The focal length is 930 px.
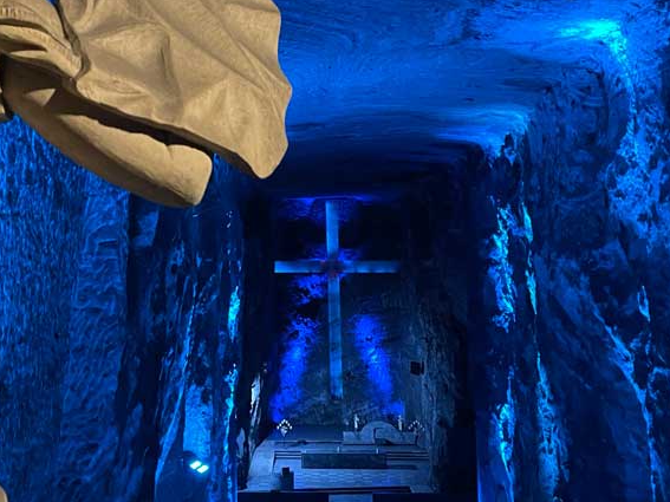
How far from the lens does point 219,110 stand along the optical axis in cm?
98

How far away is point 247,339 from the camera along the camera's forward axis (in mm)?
8036

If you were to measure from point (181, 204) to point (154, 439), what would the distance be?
2769 mm

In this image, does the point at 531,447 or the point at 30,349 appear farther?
the point at 531,447

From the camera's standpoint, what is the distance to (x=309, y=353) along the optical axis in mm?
10012

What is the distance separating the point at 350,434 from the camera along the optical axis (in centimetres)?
995

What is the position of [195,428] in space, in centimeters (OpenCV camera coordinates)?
(-74, 93, 496)

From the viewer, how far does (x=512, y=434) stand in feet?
19.4

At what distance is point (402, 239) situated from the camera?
9.86 m

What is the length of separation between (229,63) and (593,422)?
12.7 ft

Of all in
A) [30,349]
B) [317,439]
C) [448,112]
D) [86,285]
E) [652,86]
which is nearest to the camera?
[30,349]

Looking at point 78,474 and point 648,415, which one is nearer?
point 78,474

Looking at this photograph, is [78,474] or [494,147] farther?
[494,147]

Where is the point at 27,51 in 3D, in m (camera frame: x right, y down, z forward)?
(-0.29, -0.19, 0.85)

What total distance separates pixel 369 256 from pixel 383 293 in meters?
0.43

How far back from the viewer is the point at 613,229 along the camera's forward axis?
4107mm

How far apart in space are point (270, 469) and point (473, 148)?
4.02 metres

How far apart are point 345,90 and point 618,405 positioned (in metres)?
1.87

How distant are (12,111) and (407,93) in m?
3.91

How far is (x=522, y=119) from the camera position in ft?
17.2

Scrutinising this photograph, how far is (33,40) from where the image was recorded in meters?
0.84

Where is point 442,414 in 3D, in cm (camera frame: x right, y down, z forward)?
(92, 142, 853)

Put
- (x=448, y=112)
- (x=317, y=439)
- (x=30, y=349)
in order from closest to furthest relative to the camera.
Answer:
1. (x=30, y=349)
2. (x=448, y=112)
3. (x=317, y=439)
